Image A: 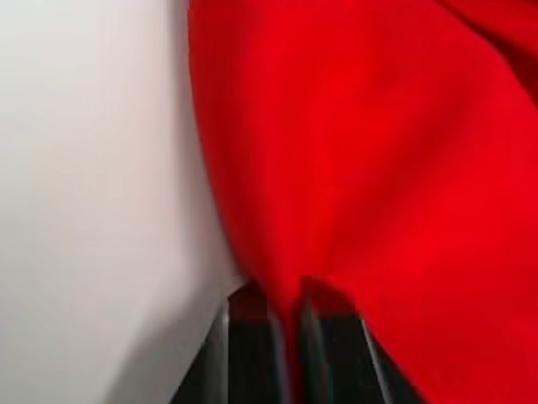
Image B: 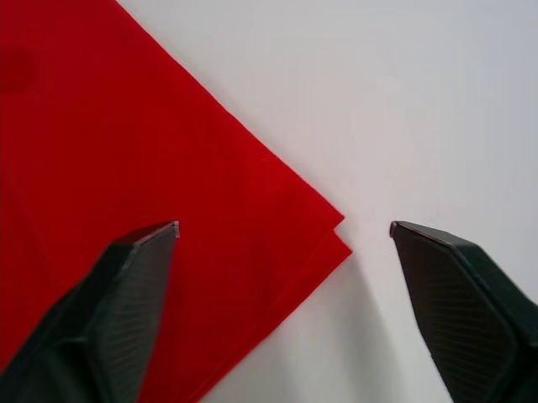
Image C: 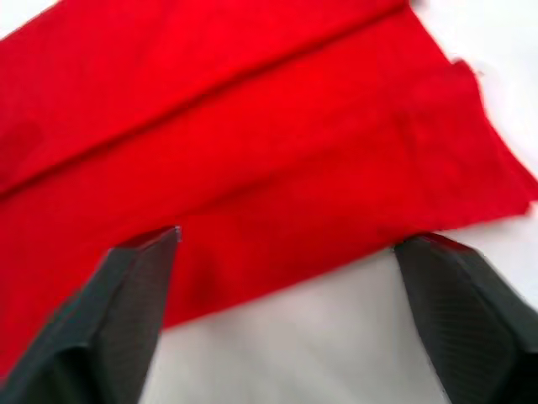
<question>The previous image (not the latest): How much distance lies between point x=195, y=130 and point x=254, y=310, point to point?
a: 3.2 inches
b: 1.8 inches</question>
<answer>a</answer>
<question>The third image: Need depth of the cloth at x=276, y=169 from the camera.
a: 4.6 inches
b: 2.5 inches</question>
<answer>a</answer>
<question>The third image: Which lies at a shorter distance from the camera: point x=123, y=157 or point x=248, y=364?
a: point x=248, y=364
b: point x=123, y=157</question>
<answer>a</answer>
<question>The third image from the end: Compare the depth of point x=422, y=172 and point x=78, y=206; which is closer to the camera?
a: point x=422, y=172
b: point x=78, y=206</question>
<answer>b</answer>
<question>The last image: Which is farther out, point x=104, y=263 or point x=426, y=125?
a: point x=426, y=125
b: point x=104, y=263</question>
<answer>a</answer>
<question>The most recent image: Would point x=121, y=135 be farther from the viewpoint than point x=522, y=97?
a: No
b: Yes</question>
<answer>b</answer>
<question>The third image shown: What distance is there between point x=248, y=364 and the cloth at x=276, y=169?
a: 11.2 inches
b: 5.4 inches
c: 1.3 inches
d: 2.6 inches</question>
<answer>d</answer>
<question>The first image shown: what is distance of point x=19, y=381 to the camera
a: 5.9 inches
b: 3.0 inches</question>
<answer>b</answer>
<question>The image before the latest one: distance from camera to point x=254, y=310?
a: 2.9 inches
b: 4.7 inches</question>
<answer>b</answer>
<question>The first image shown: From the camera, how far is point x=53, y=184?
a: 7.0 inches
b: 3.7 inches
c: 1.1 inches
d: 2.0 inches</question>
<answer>b</answer>
